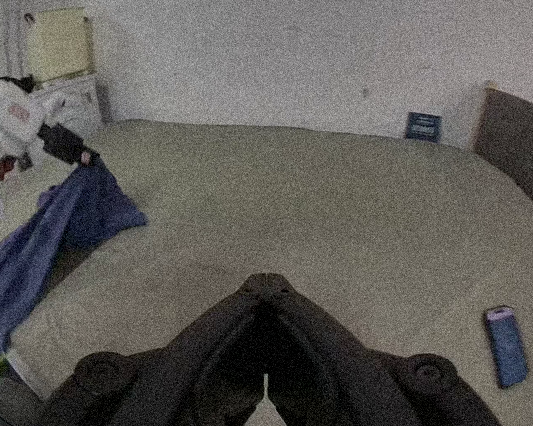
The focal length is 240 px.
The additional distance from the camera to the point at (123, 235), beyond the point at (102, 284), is 99 mm.
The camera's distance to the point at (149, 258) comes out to 413 mm.
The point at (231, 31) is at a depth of 888 mm.
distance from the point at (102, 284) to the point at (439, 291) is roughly 588 mm
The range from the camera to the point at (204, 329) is 74 mm.
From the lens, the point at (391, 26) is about 698 mm away.
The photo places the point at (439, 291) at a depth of 326 mm.
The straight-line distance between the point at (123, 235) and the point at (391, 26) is 1217 mm.
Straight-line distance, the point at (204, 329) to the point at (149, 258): 398 mm.
